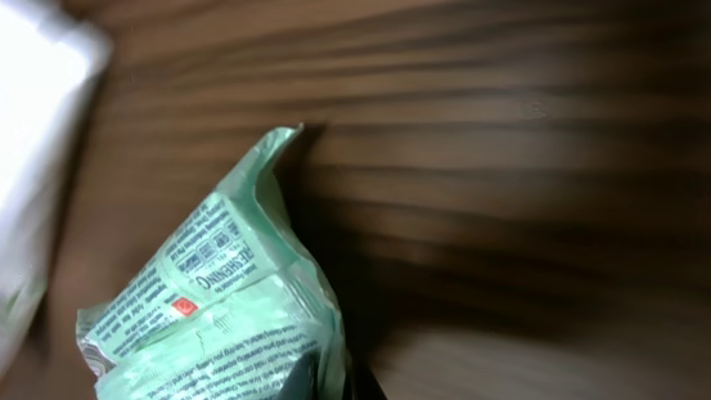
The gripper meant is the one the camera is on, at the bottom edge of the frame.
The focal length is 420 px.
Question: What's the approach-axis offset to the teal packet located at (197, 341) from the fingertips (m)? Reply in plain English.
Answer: Only counting the approach direction, the teal packet located at (197, 341) is forward of the fingertip plane by 0.011 m.

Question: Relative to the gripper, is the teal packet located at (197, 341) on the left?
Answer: Yep.

